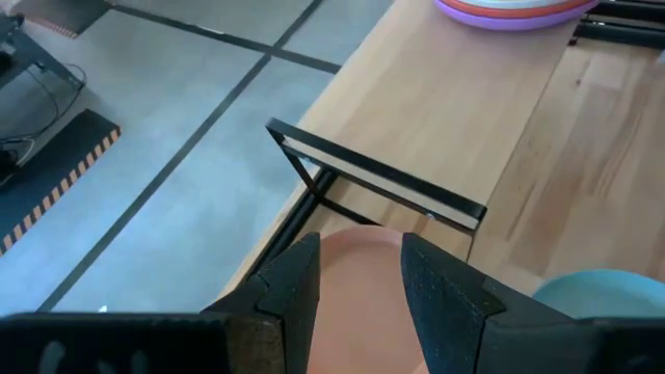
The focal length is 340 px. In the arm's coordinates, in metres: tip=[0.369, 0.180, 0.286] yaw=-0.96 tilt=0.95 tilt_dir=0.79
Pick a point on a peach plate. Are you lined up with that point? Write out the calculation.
Peach plate: pixel (357, 301)
Spot straight below the gripper: (416, 358)
Gap right in the image ≈ -0.058 m
Gap up in the image ≈ 0.062 m
Image right, in the arm's axes = (cos(yaw), sin(yaw)) = (cos(-0.96), sin(-0.96)) = (0.574, -0.819)
Image up, in the arm's axes = (-sin(yaw), cos(yaw)) = (0.819, 0.574)
Move = gap right · image right + gap up · image up = -0.058 · (0.574, -0.819) + 0.062 · (0.819, 0.574) = (0.017, 0.083) m
Target = tip + move = (0.369, 0.180) + (0.017, 0.083) = (0.386, 0.263) m
Distance to move = √(0.017² + 0.083²) = 0.085 m
Lined up (within 0.02 m)? 0.085 ≥ 0.02, so no
